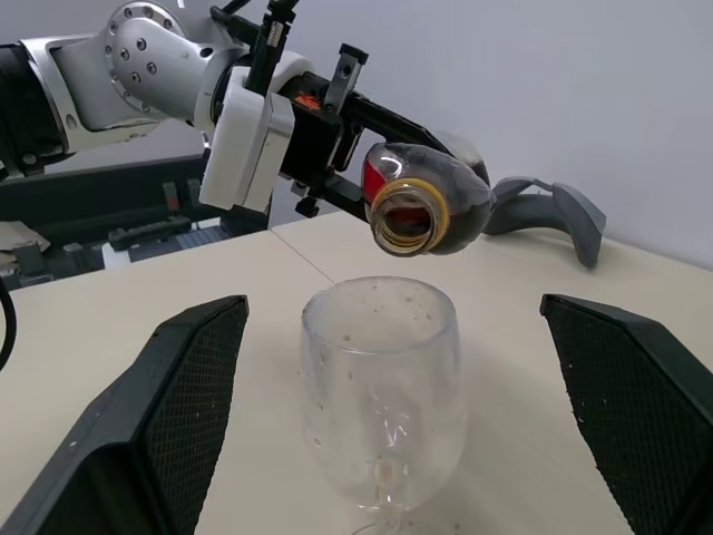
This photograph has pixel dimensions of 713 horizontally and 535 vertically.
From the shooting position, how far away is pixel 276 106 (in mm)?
195

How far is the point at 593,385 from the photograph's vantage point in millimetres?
82

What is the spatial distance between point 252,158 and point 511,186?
530 millimetres

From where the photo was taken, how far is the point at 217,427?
0.264ft

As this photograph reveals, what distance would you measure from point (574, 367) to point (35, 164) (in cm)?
30.3

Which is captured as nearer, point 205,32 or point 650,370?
point 650,370

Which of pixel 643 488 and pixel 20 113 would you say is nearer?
pixel 643 488

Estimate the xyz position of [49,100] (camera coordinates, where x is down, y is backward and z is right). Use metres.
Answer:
(-0.094, -0.252, -0.168)

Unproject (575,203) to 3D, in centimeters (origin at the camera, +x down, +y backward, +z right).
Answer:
(-8.7, -61.0, 31.8)

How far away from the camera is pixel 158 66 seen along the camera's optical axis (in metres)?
0.235

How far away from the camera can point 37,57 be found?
244 millimetres

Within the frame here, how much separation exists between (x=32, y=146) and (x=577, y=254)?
0.603 metres

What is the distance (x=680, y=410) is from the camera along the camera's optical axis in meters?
0.061

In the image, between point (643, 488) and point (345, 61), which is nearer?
point (643, 488)

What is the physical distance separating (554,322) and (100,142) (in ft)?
0.928

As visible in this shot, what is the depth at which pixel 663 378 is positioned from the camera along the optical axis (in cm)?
6.5

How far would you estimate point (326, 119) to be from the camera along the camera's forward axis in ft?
0.714
